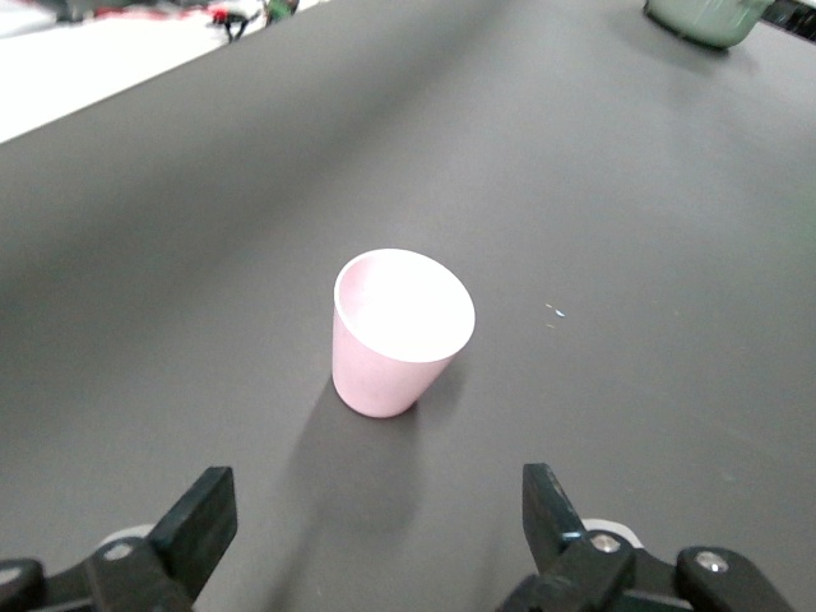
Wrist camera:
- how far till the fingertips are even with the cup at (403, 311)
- Approximately 14.5 centimetres
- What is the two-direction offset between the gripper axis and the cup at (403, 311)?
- Right: 0.5 centimetres; up: 5.0 centimetres
